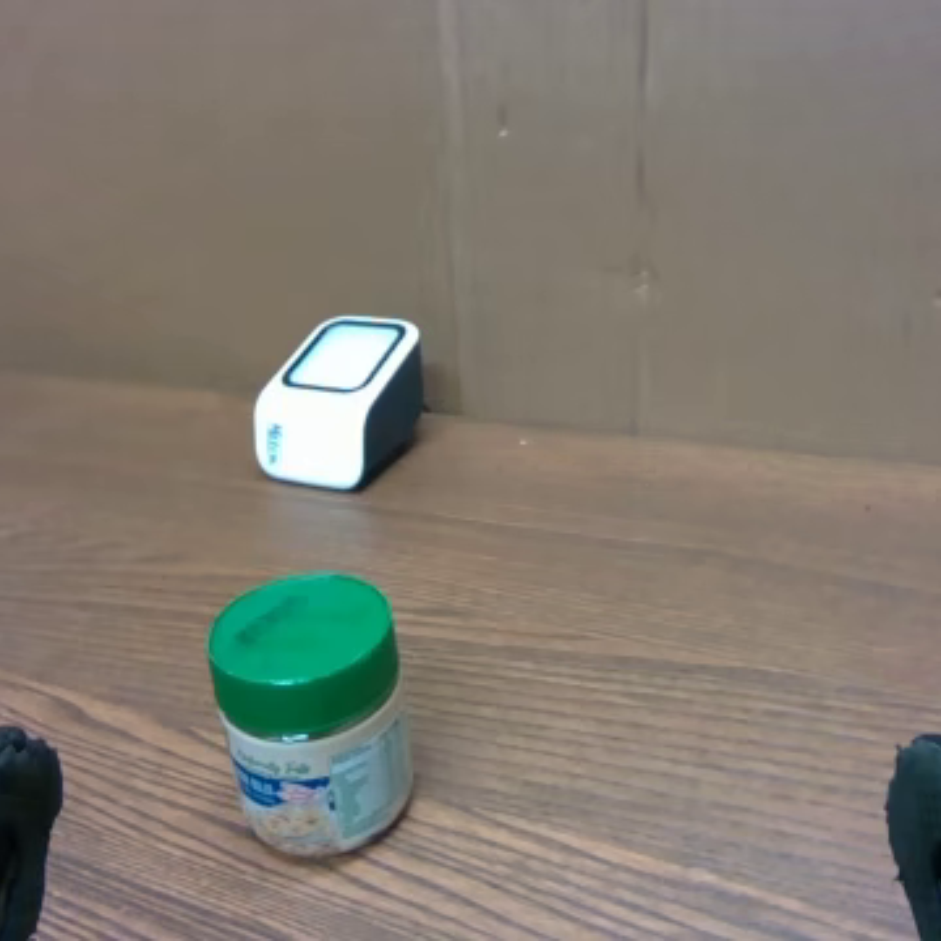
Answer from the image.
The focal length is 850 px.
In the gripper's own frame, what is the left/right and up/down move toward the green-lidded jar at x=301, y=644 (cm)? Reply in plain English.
Move 7cm left and 11cm down.
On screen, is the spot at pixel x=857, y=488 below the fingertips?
No.
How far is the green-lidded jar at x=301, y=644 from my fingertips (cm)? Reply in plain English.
Distance is 21cm.
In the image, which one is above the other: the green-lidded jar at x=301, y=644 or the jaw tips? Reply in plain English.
In the image, the green-lidded jar at x=301, y=644 is above the jaw tips.
